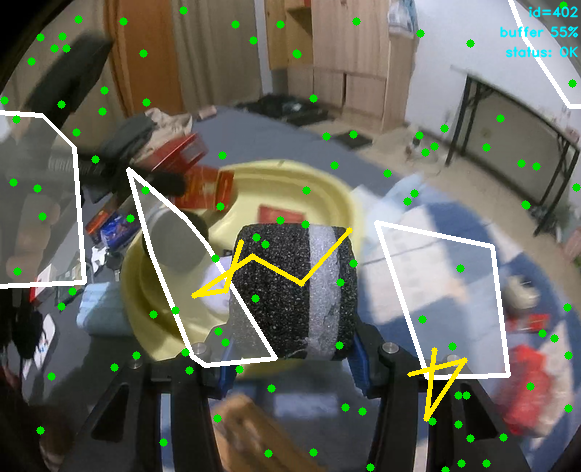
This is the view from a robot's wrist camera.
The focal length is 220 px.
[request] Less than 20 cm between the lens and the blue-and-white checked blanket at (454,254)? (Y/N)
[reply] N
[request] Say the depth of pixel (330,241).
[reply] Looking through the camera, pixel (330,241) is about 10.0 cm away.
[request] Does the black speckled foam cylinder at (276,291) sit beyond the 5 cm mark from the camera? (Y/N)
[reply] Y
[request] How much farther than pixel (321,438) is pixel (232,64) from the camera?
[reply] Measured from the camera, pixel (232,64) sits behind pixel (321,438) by 132.7 cm.
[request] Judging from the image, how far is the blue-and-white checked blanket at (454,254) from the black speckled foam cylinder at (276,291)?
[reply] The real-world distance between the blue-and-white checked blanket at (454,254) and the black speckled foam cylinder at (276,291) is approximately 29.4 cm.
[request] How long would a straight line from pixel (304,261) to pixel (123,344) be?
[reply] Going straight from pixel (304,261) to pixel (123,344) covers 29.2 cm.
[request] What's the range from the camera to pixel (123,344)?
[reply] Pixel (123,344) is at a depth of 22.5 cm.
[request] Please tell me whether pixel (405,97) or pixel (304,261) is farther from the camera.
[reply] Comparing pixel (405,97) with pixel (304,261), the object at greater depth is pixel (405,97).
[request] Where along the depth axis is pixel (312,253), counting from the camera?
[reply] In this image, the depth of pixel (312,253) is roughly 9.5 cm.
